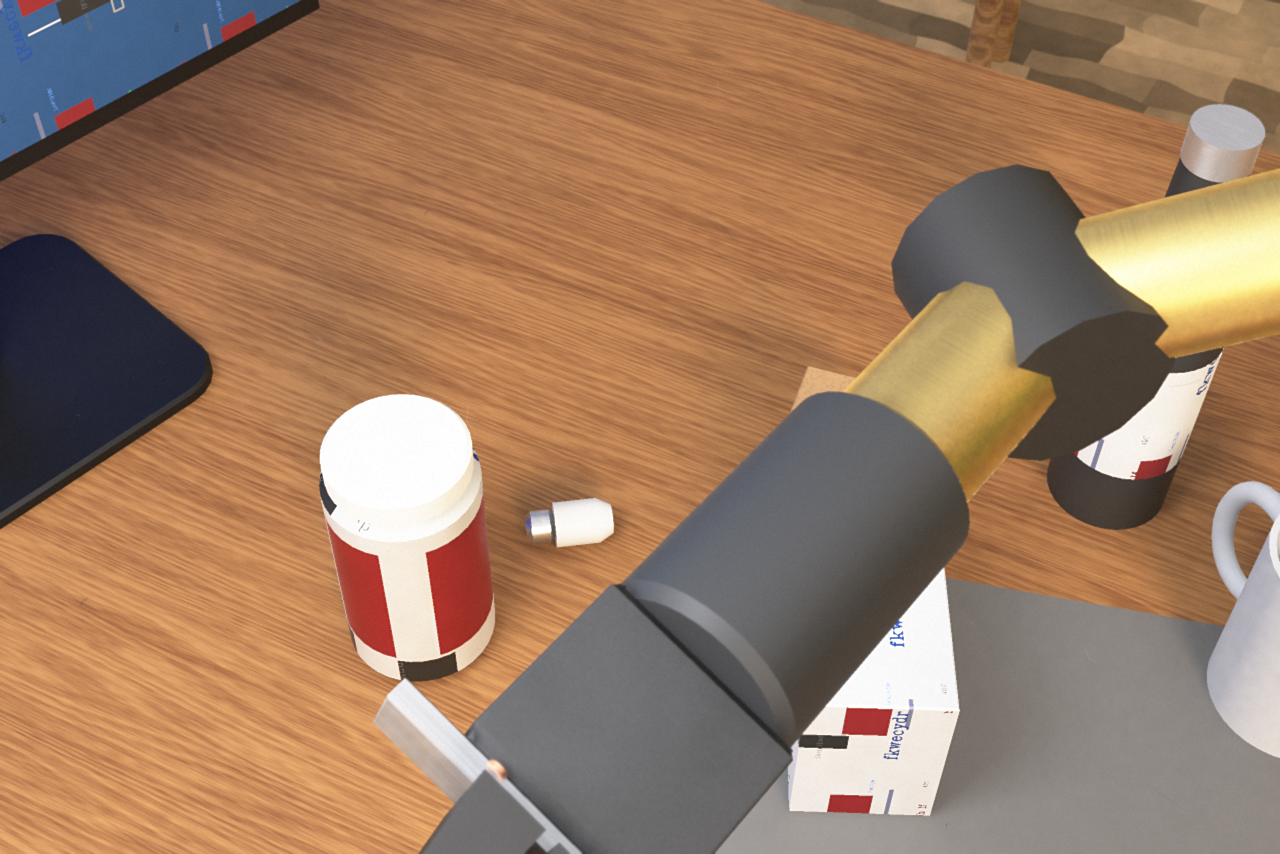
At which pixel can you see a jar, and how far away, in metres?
(408, 536), 0.694 metres

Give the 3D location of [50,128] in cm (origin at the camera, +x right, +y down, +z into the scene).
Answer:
(-29.1, -14.7, 82.8)

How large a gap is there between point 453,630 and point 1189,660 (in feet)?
1.133

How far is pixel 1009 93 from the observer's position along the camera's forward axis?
1.075 m

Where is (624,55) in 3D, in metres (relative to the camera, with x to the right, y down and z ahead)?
(-0.010, -0.243, 1.098)

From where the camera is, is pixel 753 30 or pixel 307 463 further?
pixel 753 30

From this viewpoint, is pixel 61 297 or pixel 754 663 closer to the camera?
pixel 754 663

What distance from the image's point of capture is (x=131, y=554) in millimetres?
828

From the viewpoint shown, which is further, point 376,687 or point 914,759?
point 376,687

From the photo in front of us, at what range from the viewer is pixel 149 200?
100.1cm

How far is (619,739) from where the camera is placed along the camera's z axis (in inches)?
13.88

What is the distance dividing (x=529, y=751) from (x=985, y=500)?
0.547 m

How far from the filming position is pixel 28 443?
861 millimetres

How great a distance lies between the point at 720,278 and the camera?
96.0 cm

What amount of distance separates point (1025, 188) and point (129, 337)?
603 millimetres

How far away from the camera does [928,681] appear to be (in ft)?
2.228

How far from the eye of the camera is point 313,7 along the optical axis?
0.917 meters

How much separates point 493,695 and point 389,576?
9.6 cm
